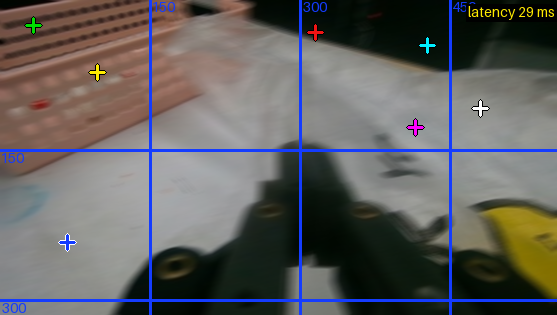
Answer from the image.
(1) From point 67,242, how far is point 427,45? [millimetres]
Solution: Roughly 1818 mm
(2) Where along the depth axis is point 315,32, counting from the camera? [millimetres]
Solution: Roughly 1544 mm
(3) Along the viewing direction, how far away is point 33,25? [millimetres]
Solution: Roughly 348 mm
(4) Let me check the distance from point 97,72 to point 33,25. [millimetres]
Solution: Roughly 200 mm
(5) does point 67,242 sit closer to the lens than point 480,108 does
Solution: Yes
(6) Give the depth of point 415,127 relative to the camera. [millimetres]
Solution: Roughly 252 mm
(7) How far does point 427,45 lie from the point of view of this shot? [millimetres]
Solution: Roughly 1571 mm
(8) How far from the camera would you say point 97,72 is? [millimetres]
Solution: Roughly 242 mm
